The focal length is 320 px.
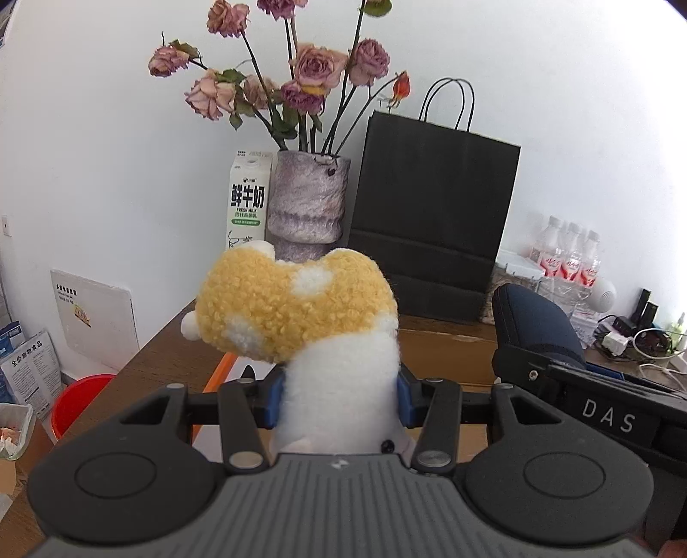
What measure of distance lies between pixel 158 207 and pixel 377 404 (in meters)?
0.741

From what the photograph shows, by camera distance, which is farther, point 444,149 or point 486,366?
point 444,149

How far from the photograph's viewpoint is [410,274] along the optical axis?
538mm

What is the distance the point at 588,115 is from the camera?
0.468 m

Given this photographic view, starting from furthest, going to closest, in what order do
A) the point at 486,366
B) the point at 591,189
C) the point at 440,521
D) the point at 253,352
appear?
the point at 591,189, the point at 486,366, the point at 253,352, the point at 440,521

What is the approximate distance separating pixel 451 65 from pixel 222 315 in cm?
62.1

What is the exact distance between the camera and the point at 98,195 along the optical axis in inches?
25.92

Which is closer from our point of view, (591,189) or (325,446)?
(325,446)

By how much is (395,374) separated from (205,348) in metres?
0.328

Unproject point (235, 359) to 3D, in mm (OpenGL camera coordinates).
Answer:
(-93, -63, -266)

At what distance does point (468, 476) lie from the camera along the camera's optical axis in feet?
0.170

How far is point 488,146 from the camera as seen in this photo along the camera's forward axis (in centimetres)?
44.6

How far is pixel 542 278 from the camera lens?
51.8cm

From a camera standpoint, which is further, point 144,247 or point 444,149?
point 144,247

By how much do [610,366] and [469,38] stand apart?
71.2 cm

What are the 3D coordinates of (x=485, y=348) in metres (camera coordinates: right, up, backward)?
(0.176, -0.075, -0.357)

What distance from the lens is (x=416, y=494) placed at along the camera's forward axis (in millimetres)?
48

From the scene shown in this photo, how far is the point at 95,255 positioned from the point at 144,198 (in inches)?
10.79

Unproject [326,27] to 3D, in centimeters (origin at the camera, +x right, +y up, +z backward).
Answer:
(-2.7, 51.1, -47.8)

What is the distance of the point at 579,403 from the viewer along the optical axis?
0.290ft

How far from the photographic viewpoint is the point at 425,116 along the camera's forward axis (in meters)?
0.486

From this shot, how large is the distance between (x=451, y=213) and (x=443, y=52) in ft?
1.098

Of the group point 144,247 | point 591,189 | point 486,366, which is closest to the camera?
point 486,366
